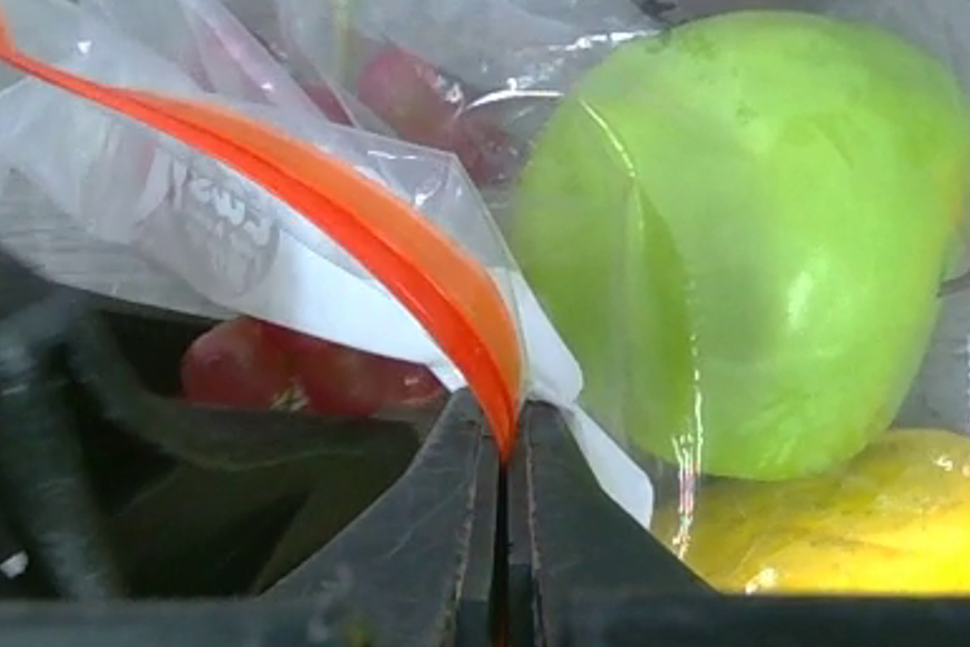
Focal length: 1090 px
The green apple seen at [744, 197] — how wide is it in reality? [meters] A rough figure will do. Roughly 0.07 m.
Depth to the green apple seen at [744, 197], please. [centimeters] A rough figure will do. Close to 16 cm.
